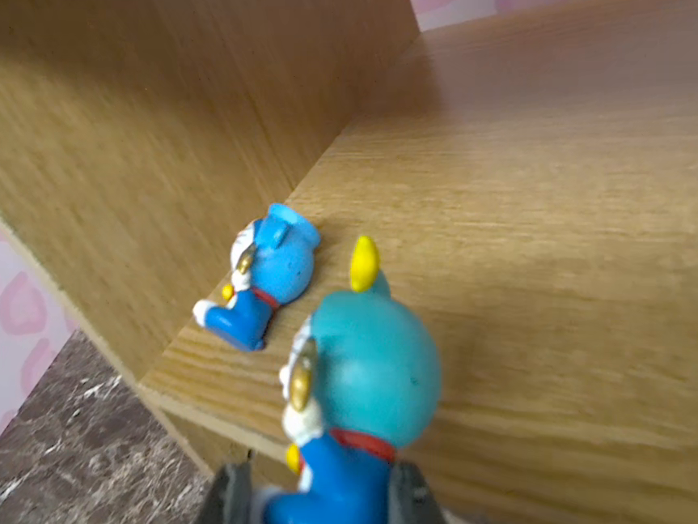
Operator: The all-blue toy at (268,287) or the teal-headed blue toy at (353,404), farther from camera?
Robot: The all-blue toy.
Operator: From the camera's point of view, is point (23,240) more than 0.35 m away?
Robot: Nope.
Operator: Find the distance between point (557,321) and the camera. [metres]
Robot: 0.15 m.
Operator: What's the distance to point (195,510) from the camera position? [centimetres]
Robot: 38 cm.
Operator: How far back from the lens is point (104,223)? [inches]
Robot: 7 in.
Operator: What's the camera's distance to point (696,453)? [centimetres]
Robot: 12 cm.
